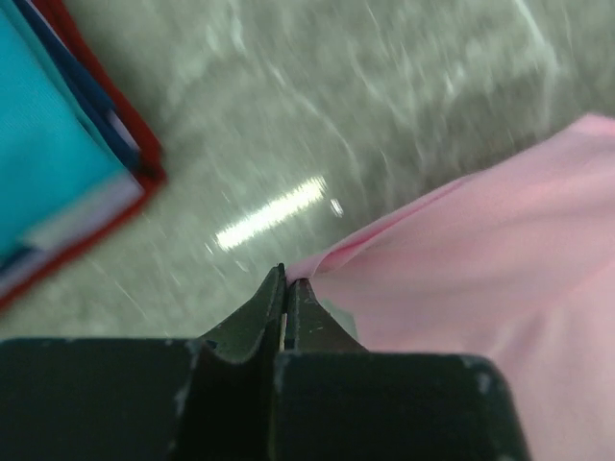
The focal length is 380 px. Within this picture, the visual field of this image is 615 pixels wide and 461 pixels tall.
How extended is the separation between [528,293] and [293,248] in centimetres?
13.6

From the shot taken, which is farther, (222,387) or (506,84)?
(506,84)

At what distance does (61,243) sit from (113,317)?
0.067 meters

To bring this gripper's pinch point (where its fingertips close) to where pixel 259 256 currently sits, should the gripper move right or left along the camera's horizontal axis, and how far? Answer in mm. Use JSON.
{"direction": "left", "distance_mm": 23}

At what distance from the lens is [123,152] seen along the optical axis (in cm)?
18.4

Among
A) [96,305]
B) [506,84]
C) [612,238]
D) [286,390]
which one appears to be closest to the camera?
[286,390]

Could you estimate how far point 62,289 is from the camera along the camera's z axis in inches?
10.04

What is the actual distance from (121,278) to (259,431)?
0.218 meters

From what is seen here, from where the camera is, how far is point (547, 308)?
20.8cm

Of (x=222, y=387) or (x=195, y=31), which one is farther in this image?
(x=195, y=31)

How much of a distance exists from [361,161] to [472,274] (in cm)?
8.9

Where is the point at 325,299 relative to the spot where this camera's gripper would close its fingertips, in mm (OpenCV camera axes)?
(17, 22, 78)

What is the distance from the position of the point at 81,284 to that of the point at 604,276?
316 mm

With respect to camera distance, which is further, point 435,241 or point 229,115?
point 229,115

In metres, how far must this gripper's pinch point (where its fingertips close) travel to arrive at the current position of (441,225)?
0.096

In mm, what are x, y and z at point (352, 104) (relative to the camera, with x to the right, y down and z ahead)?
(27, -76, 222)

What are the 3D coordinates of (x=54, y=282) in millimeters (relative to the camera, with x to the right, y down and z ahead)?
(-173, 34, 255)

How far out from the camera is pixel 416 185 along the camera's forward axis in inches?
8.81

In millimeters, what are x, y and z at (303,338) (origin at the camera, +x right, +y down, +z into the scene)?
(-1, 23, 81)

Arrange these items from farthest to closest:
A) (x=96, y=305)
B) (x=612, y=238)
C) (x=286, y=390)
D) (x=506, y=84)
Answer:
(x=96, y=305), (x=506, y=84), (x=612, y=238), (x=286, y=390)

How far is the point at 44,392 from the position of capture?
31 millimetres

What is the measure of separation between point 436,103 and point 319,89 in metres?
0.069

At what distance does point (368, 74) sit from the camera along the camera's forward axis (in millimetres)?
219

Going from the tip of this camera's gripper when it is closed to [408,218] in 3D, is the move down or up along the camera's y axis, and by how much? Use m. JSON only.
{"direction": "up", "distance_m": 0.025}

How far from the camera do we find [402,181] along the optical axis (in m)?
0.224

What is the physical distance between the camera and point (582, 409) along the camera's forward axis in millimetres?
223

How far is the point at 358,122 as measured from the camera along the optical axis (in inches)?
8.77
